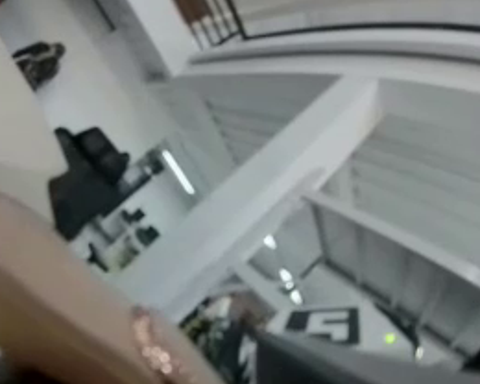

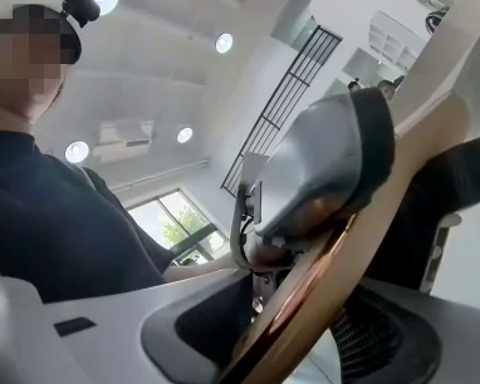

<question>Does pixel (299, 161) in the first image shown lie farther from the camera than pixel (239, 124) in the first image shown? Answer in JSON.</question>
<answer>{"value": false}</answer>
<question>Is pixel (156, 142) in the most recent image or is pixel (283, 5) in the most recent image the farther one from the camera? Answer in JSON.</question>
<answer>{"value": "pixel (156, 142) in the most recent image"}</answer>
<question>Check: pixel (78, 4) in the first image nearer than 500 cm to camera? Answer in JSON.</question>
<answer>{"value": true}</answer>
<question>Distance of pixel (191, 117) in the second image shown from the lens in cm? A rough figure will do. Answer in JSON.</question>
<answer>{"value_cm": 669}</answer>
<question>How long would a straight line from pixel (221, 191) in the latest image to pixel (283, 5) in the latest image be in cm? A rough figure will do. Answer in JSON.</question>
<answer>{"value_cm": 625}</answer>
